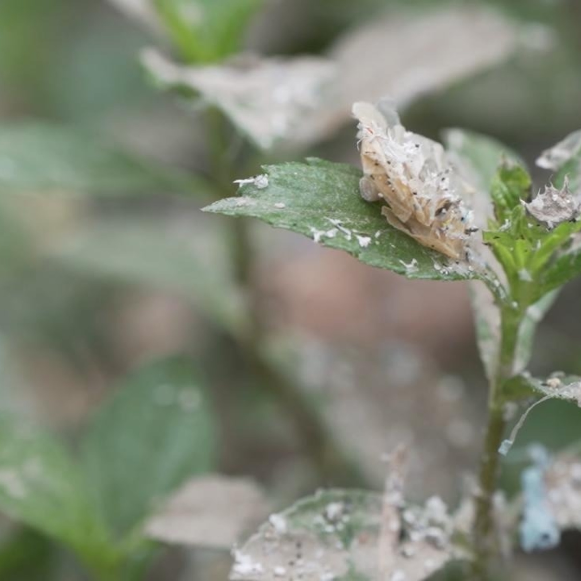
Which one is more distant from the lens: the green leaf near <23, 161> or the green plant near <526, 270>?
green leaf
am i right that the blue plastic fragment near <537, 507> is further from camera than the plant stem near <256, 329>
no
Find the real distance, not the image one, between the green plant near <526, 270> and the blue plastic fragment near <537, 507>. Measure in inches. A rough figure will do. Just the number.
1
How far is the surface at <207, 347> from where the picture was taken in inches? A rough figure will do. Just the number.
10
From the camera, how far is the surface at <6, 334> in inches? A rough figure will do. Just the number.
11
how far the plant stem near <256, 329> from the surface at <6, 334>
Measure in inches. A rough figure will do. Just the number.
3
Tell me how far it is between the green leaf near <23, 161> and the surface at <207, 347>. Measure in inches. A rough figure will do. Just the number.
3
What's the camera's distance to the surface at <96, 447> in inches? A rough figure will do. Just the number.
7
